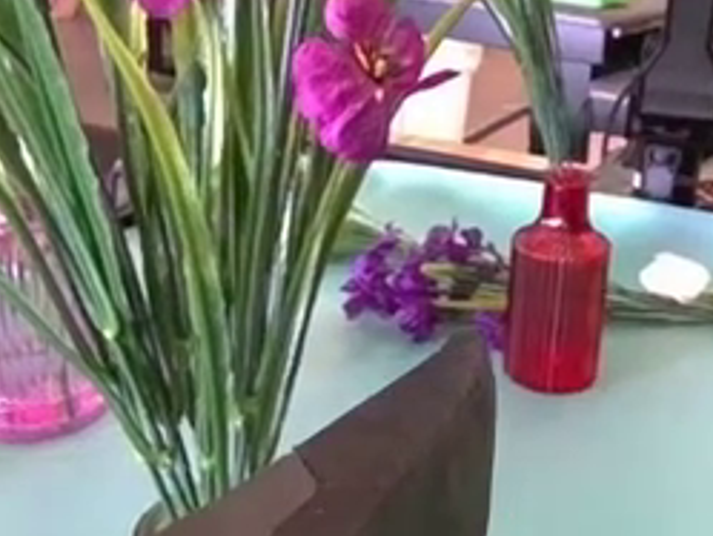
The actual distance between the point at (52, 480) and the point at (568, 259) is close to 27.4 centimeters.
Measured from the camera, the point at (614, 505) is 44.3 centimeters away.
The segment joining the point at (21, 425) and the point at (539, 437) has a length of 25.6 centimeters.
